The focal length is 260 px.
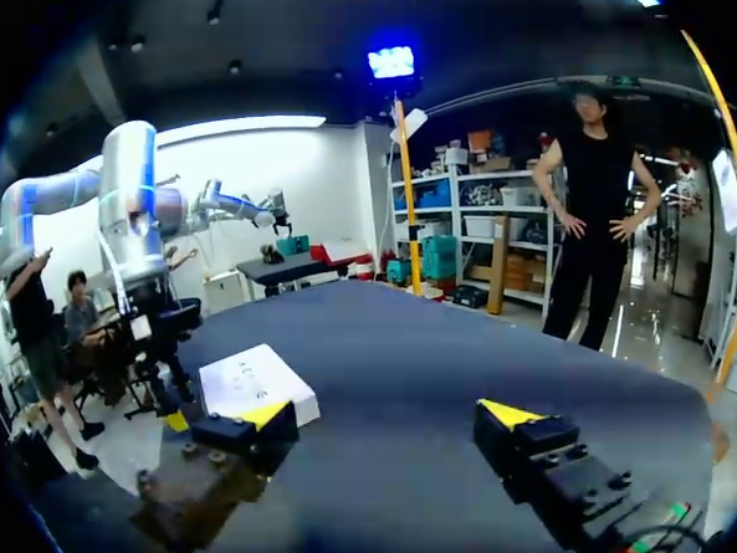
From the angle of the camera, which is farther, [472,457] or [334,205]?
[334,205]

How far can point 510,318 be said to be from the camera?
7.092 ft

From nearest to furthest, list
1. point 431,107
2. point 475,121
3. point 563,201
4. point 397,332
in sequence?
1. point 397,332
2. point 563,201
3. point 475,121
4. point 431,107

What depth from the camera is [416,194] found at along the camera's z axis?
3598mm

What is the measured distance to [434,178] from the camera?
9.900 ft

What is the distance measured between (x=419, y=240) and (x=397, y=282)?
2.119ft

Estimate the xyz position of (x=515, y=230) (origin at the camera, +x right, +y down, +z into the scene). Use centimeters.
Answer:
(146.6, -49.7, 231.0)

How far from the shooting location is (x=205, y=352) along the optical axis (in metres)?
0.528

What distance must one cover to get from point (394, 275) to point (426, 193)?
1.188 m

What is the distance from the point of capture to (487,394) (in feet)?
1.020

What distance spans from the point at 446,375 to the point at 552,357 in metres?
0.205

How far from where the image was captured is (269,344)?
1.791 feet

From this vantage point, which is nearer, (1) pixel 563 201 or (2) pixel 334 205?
(1) pixel 563 201

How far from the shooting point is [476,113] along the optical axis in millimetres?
2760

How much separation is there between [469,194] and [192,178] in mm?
3373

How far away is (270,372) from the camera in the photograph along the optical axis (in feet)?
1.173

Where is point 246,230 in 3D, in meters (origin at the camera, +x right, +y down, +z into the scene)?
(-1.580, -0.624, 3.098)

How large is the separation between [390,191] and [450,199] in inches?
43.67

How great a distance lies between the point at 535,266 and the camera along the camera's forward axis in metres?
2.205

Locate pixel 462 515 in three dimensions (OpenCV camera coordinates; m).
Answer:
(0.082, 0.209, 0.146)

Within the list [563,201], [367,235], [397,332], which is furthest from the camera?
[367,235]

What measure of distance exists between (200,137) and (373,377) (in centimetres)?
367.5

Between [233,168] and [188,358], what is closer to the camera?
[188,358]
